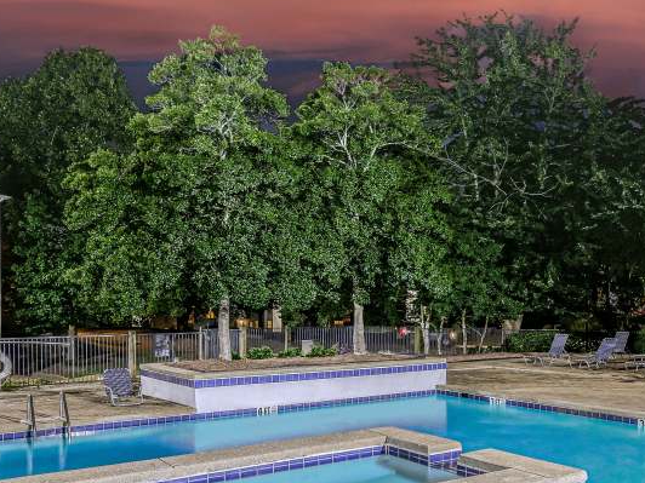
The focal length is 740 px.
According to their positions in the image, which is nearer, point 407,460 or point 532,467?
point 532,467

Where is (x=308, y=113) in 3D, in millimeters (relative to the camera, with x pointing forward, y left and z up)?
(18941, 314, 3163)

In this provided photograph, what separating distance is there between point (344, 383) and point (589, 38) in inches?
672

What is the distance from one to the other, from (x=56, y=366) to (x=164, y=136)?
7.24 m

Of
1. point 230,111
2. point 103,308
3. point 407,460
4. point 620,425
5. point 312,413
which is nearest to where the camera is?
point 407,460

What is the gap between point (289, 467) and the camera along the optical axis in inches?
355

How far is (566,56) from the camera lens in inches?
992

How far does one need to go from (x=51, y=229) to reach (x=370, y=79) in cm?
1432

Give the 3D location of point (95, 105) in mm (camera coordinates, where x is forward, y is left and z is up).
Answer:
(32711, 9614, 5665)

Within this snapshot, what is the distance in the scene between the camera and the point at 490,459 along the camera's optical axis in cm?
811

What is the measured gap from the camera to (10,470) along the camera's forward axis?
30.5 ft

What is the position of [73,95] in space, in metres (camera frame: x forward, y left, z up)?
(32.85, 10.56, 6.13)

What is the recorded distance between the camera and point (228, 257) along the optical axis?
54.3 ft

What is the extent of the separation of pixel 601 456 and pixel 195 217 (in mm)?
10192

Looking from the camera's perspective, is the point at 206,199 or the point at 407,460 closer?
the point at 407,460

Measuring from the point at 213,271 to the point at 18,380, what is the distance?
5119mm

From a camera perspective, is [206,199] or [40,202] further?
[40,202]

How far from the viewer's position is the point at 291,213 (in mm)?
17461

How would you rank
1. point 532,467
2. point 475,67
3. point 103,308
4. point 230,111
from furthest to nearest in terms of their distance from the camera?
point 475,67 > point 103,308 > point 230,111 > point 532,467

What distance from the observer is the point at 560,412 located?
12.7 metres

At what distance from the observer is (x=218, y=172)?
16.4 metres

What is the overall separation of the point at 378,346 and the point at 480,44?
442 inches

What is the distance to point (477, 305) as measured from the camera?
74.8ft
